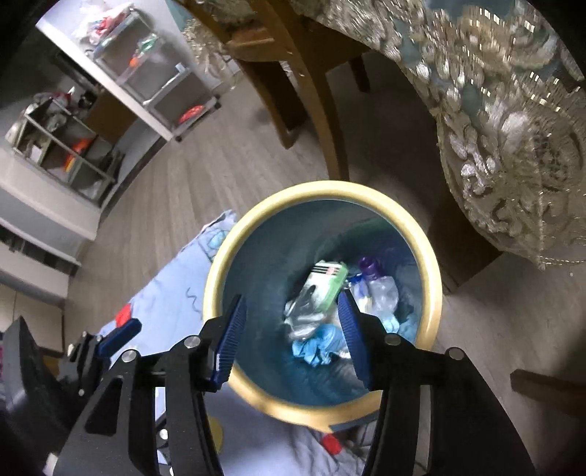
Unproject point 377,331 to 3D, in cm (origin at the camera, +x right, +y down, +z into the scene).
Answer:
(3.4, 3.7, 8.2)

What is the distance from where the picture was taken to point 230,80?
56.2 cm

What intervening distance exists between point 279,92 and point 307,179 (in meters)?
0.286

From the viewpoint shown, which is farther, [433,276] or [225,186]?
[225,186]

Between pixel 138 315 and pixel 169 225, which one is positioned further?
pixel 169 225

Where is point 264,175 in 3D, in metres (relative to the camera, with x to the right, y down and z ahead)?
(-0.091, -0.209, 0.685)

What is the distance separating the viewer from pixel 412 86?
593 millimetres

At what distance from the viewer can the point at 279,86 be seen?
1.797 ft

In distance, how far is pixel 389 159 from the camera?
0.534 meters

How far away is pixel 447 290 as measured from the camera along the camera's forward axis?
343 mm

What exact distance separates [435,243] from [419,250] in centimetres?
11.6

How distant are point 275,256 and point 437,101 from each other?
0.917ft

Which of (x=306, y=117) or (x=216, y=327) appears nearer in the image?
(x=216, y=327)

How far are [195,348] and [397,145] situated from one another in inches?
25.33

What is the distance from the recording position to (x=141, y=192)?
1114 millimetres

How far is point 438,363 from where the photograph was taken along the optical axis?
6.2 cm

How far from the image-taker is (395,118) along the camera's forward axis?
0.572 m
